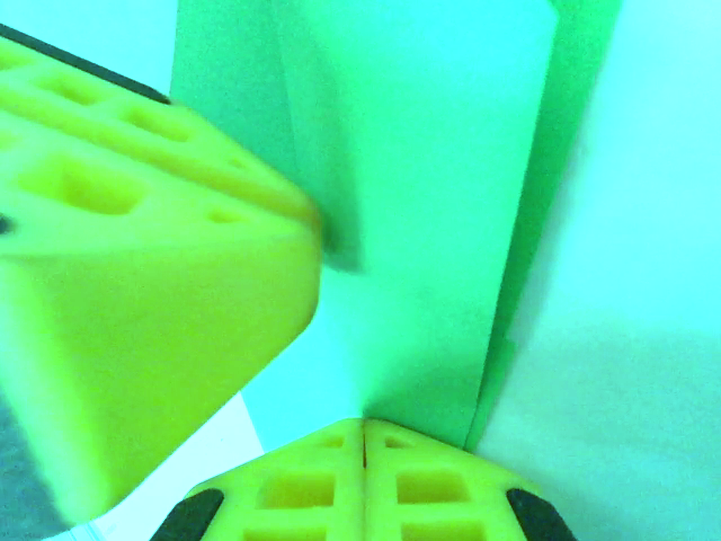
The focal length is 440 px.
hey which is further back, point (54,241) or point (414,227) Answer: Point (414,227).
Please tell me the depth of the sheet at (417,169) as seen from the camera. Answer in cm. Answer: 6.9 centimetres.
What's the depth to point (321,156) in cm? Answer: 8.1 centimetres.
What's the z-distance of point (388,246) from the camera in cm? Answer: 7.8 centimetres.
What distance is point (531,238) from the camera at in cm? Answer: 6.6 centimetres.
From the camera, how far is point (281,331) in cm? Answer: 5.8 centimetres.
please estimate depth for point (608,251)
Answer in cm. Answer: 6.0 centimetres.
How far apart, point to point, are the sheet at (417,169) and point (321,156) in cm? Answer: 2.0 centimetres.
